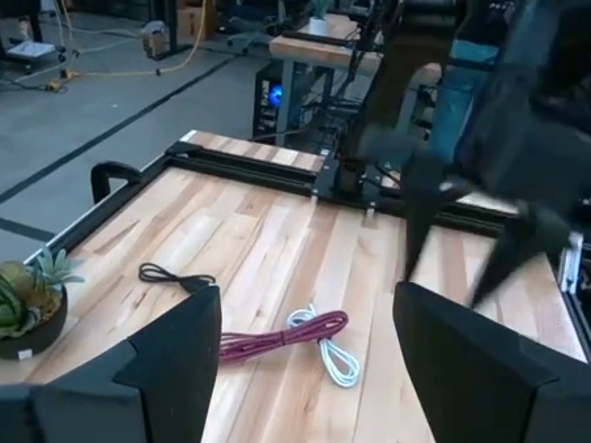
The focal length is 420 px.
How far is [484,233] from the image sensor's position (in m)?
0.785

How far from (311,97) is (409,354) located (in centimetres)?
304.4

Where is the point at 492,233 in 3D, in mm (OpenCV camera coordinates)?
(352, 22, 782)

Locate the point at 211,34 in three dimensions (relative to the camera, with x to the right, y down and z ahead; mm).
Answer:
(-947, -2081, 4682)

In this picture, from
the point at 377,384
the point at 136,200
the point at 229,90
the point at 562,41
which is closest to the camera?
the point at 562,41

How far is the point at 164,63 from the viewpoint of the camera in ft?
13.705

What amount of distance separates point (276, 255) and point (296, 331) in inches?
7.19

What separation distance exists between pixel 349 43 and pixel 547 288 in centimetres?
156.5

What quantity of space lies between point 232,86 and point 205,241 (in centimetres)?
338.9

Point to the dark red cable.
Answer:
(267,339)

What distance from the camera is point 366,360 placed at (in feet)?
1.697

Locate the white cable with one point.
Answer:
(334, 362)

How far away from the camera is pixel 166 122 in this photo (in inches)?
119.15

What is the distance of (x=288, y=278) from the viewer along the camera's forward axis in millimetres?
621

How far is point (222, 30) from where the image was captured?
469.0 cm

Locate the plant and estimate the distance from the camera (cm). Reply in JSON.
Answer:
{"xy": [7, 307], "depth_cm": 39.3}

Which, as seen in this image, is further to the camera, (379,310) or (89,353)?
(379,310)

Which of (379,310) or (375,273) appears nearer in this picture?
(379,310)

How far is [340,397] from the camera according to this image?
0.469 metres

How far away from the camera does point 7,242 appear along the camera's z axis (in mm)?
1796
